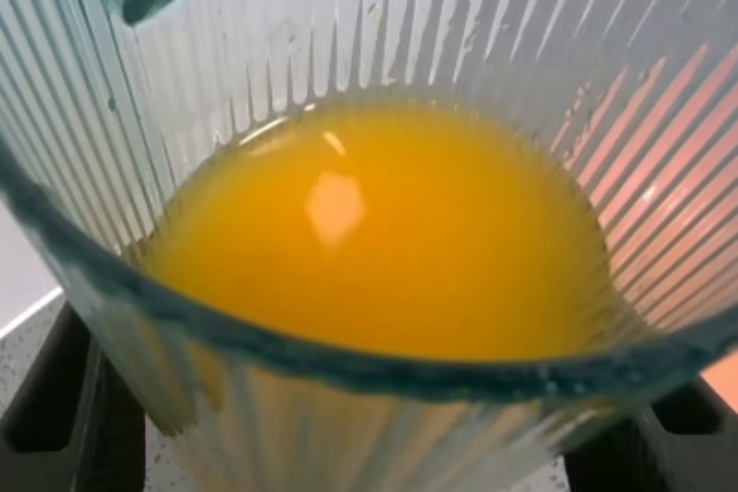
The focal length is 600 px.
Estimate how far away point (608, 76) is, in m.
0.093
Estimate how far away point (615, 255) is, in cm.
9.3
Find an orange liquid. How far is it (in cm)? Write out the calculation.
Location: (387, 225)
Edges: (188, 195), (604, 262)
Apparent span = sqrt((604 - 188)**2 + (262 - 195)**2) = 421 px
Physical span ~ 7.6 cm
Distance from the camera = focal length * physical span / apparent span = 600 * 7.6 / 421 = 10.8 cm
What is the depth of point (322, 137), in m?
0.122
